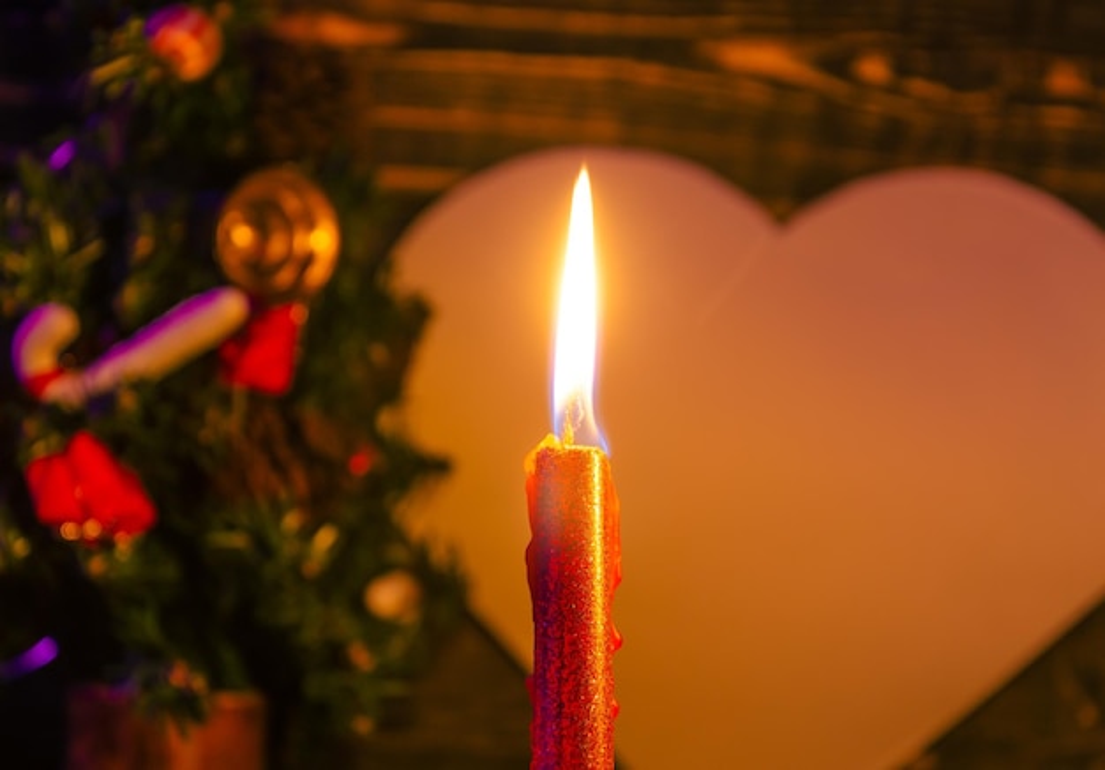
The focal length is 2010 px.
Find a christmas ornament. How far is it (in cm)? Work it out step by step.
Location: (122, 355)
Endpoints: (16, 369), (248, 315)
Size in pixels = sqrt((248 - 16)^2 + (369 - 315)^2) = 238 px
True size ≈ 6.3 cm
Distance from the camera = focal length * true size / size in pixels = 2010 * 6.3 / 238 = 53.2 cm
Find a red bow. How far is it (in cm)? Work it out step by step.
Location: (89, 488)
Endpoints: (27, 465), (156, 514)
Size in pixels = sqrt((156 - 27)^2 + (514 - 465)^2) = 138 px
True size ≈ 3.6 cm
Distance from the camera = focal length * true size / size in pixels = 2010 * 3.6 / 138 = 52.4 cm
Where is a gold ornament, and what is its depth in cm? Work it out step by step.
Location: (278, 235)
Endpoints: (267, 168), (288, 301)
Size in pixels = sqrt((288 - 267)^2 + (301 - 168)^2) = 135 px
True size ≈ 3.6 cm
Distance from the camera = focal length * true size / size in pixels = 2010 * 3.6 / 135 = 53.6 cm
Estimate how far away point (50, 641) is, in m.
0.56
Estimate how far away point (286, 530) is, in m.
0.53
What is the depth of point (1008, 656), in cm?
60.2
